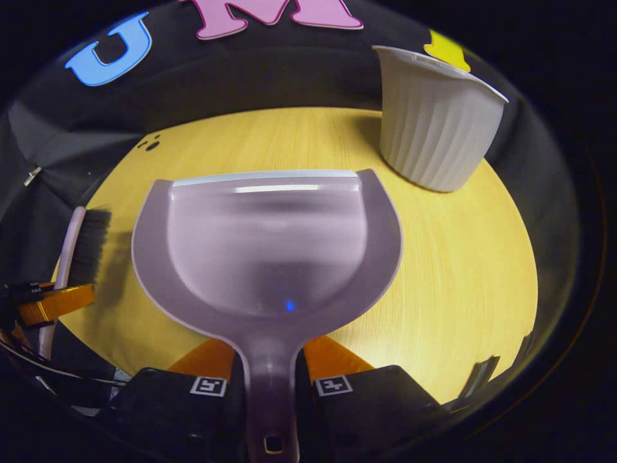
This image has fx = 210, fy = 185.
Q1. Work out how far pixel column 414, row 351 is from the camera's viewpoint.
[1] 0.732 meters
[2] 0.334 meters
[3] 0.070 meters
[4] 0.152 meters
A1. [4] 0.152 meters

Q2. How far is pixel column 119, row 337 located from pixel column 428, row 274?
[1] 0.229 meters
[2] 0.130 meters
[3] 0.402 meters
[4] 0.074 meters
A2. [3] 0.402 meters

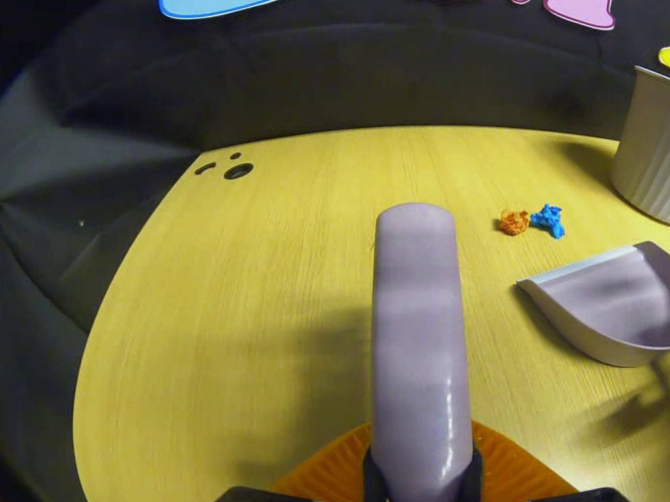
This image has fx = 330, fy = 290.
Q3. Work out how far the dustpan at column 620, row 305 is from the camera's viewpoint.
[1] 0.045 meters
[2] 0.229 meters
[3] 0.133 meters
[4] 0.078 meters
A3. [2] 0.229 meters

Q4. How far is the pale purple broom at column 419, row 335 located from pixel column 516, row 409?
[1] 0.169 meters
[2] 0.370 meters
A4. [1] 0.169 meters

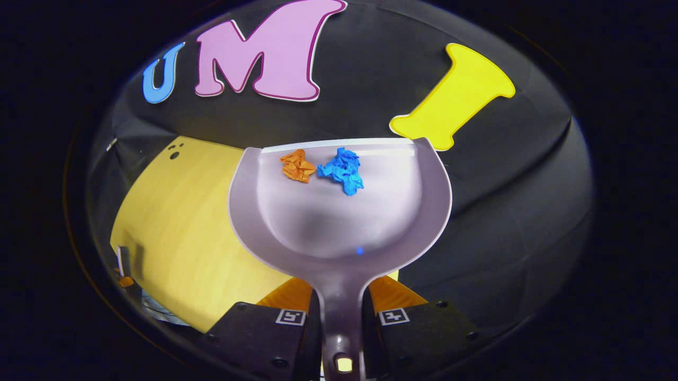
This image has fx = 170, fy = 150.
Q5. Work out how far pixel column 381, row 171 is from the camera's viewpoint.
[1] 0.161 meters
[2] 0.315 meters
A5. [1] 0.161 meters

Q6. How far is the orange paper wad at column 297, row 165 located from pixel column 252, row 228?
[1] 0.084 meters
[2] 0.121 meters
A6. [1] 0.084 meters

